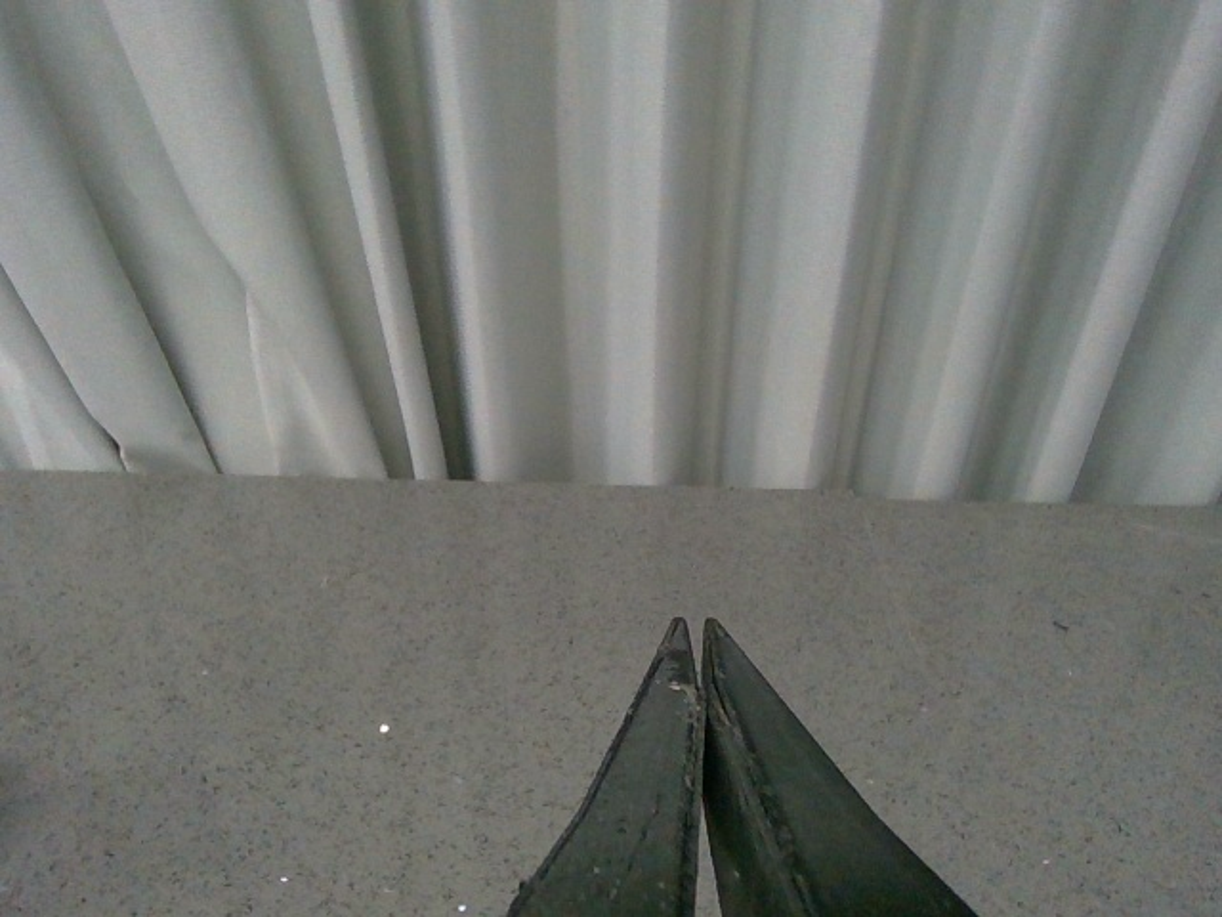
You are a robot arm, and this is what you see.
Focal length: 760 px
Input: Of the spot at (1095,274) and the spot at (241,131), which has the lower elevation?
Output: The spot at (1095,274)
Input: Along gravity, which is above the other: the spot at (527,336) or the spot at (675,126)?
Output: The spot at (675,126)
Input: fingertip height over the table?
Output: 0.282 metres
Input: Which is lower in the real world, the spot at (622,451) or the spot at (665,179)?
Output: The spot at (622,451)
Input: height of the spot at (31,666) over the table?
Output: 0.000 metres
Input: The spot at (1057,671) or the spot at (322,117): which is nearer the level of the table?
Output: The spot at (1057,671)
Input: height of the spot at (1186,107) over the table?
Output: 0.304 metres
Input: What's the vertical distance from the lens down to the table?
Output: 0.353 metres
